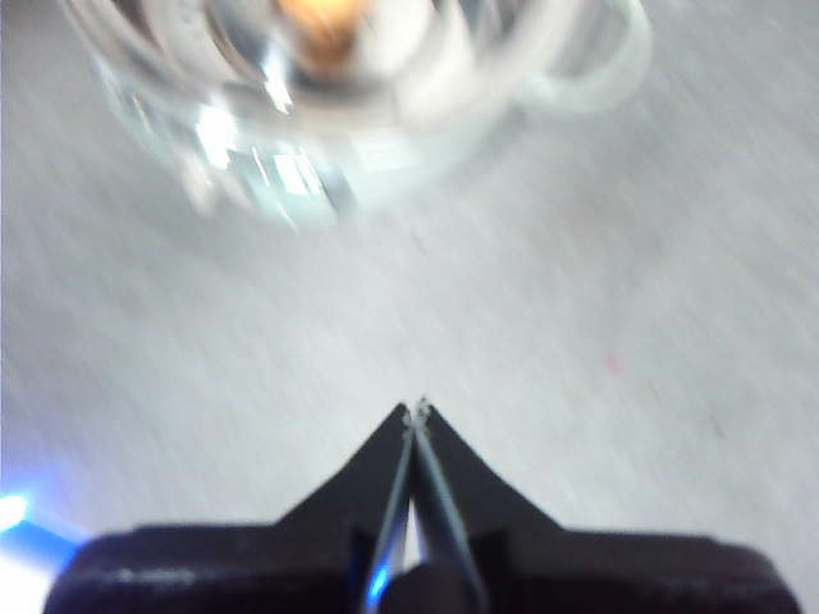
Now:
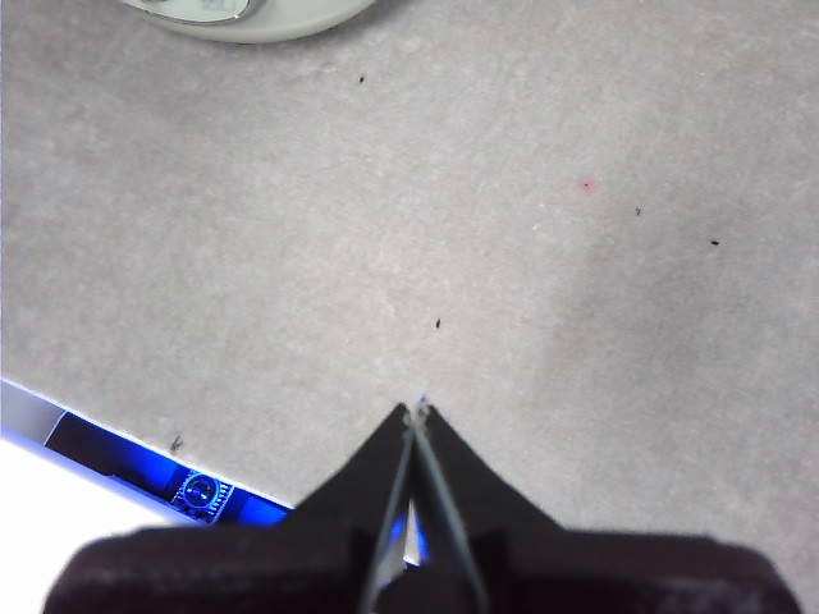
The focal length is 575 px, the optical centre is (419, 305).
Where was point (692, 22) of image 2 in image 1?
[738, 206]
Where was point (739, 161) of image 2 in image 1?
[754, 353]
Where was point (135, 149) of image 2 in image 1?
[184, 298]
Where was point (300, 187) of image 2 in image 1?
[346, 349]
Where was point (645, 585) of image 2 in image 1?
on the gripper
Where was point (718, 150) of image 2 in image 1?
[738, 340]
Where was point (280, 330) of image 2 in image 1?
hidden
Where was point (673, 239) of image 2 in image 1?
[684, 425]
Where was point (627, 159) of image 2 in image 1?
[655, 343]
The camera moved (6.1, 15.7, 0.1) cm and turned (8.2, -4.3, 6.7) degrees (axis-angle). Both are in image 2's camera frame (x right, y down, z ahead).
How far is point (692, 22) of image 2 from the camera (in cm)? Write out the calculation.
Same point in image 1: (738, 206)
Lens distortion: small
Corrected for the turn = (738, 206) rotated by (-8.2, 4.3, -6.7) degrees = (780, 247)
Parallax in y = 247 - 22 = 225 px
Pixels from centre = 247 - 305 = -58 px
Depth = (focal length * move down - pixels from centre * move ahead) / parallax = (575 * 15.7 - (-58) * 0.1) / 225 = (9027.5 - (-5.8)) / 225 = 9033.3 / 225 = 40.1 cm
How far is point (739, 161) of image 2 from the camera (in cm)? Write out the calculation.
Same point in image 1: (754, 353)
Lens distortion: small
Corrected for the turn = (754, 353) rotated by (-8.2, 4.3, -6.7) degrees = (830, 397)
Parallax in y = 397 - 161 = 236 px
Pixels from centre = 397 - 305 = 92 px
Depth = (focal length * move down - pixels from centre * move ahead) / parallax = (575 * 15.7 - 92 * 0.1) / 236 = (9027.5 - 9.2) / 236 = 9018.3 / 236 = 38.2 cm
